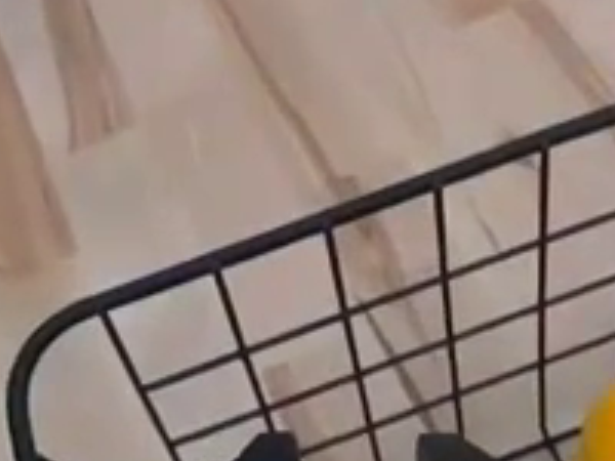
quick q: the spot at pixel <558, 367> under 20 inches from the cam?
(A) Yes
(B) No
(A)
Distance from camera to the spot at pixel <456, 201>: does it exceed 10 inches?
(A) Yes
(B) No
(A)
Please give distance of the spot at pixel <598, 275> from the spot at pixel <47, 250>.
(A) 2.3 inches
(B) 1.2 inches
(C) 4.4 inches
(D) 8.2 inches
(D)
